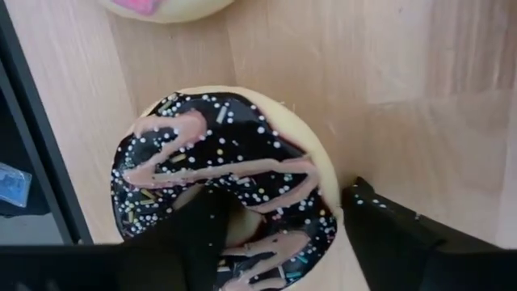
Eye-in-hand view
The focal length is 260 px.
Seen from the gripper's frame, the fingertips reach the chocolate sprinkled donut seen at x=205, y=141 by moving 2.6 centimetres left, 3.1 centimetres up and 2.5 centimetres back.
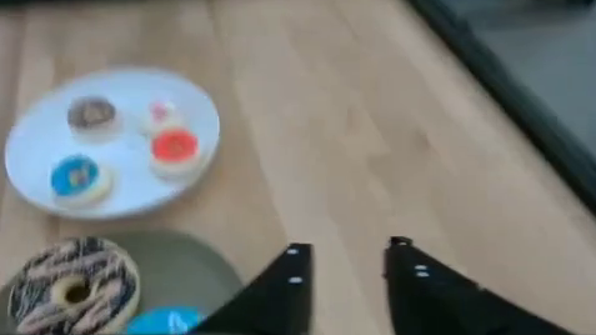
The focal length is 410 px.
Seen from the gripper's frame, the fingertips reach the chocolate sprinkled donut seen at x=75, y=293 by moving 17.5 centimetres left, 11.7 centimetres down and 14.3 centimetres forward.
